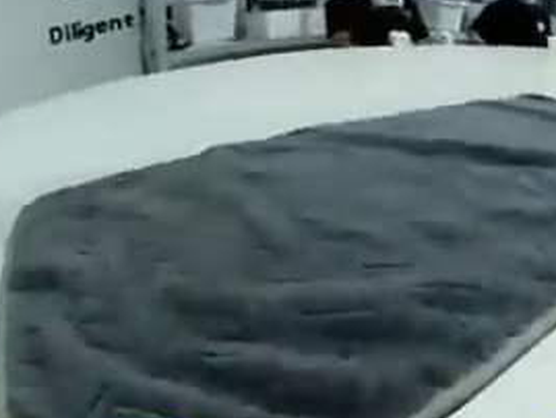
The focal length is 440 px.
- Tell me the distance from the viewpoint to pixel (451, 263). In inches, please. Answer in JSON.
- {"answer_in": 9}
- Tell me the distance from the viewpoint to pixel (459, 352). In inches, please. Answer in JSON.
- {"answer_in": 6}
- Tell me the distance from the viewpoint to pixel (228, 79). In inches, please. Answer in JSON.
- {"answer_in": 33}
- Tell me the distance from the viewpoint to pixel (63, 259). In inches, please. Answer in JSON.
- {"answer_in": 10}
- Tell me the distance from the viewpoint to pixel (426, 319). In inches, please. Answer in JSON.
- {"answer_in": 7}
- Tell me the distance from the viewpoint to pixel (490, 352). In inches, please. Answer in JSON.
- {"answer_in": 6}
